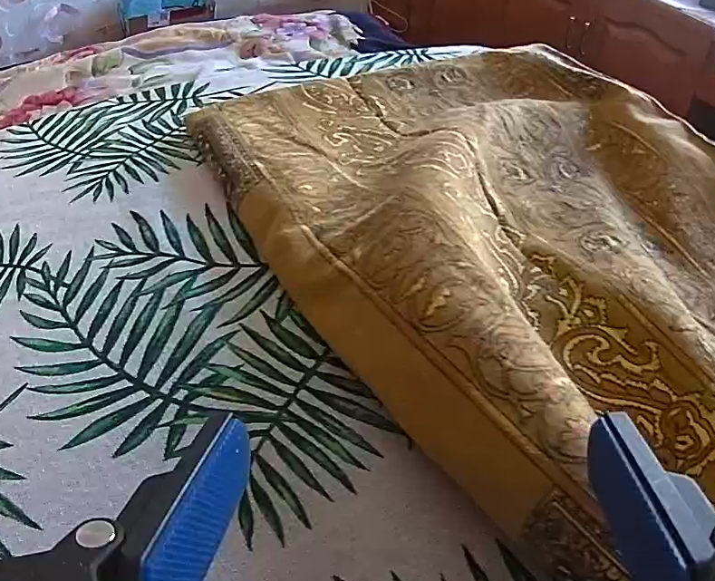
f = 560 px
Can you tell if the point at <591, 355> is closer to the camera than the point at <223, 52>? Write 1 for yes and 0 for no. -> 1
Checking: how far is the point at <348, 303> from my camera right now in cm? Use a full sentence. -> Seen from the camera, the point at <348, 303> lies at a depth of 18.9 cm.
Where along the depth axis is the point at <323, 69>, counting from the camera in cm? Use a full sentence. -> In camera coordinates, the point at <323, 69> has a depth of 40.7 cm.
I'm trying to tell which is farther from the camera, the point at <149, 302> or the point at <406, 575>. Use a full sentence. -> Between the point at <149, 302> and the point at <406, 575>, the more distant from the lens is the point at <149, 302>.
